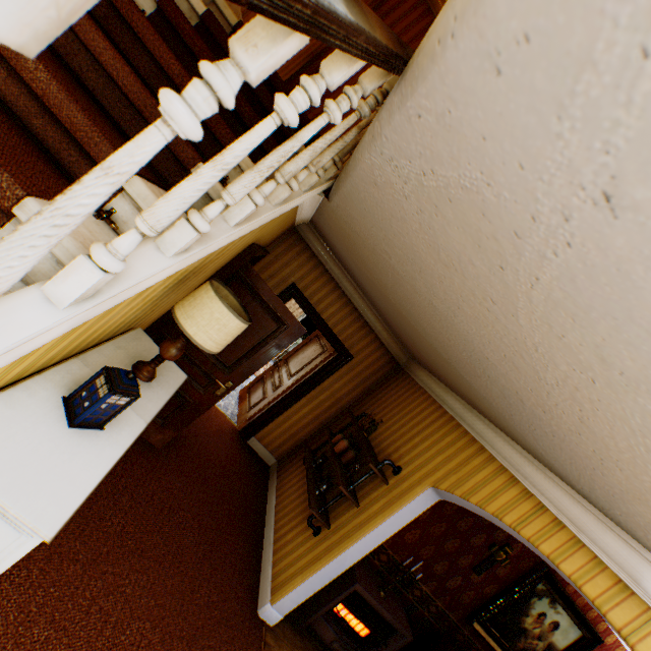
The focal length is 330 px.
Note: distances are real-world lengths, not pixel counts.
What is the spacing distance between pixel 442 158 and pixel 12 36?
1047 millimetres

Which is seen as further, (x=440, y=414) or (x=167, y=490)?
(x=440, y=414)

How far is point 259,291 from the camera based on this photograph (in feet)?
11.6

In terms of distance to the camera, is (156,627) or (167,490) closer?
(156,627)

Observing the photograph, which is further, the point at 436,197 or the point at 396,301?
the point at 396,301

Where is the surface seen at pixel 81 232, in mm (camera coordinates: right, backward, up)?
(-852, -1139, 326)

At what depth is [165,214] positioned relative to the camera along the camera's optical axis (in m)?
0.91

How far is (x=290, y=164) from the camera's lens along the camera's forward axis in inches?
60.8

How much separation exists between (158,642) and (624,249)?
3.71 m

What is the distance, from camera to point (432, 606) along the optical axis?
468 centimetres

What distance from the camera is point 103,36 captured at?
1.49m

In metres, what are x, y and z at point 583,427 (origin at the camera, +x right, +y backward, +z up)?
(1.20, -1.52, -0.48)

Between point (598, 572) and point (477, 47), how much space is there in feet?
9.53

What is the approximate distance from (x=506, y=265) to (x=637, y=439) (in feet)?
2.64

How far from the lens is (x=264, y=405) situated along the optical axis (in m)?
5.84

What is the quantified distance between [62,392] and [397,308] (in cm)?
290

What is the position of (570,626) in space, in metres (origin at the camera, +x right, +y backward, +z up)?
(3.79, -5.04, -4.65)

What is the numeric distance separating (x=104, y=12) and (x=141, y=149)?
2022 mm

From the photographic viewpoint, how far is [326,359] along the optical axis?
580 cm

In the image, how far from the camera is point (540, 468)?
2674 mm

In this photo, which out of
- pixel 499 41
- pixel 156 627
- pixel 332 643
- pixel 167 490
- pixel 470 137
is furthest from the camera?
pixel 332 643

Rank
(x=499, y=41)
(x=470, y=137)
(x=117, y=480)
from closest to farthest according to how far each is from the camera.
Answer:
(x=499, y=41)
(x=470, y=137)
(x=117, y=480)

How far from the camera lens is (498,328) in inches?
62.0
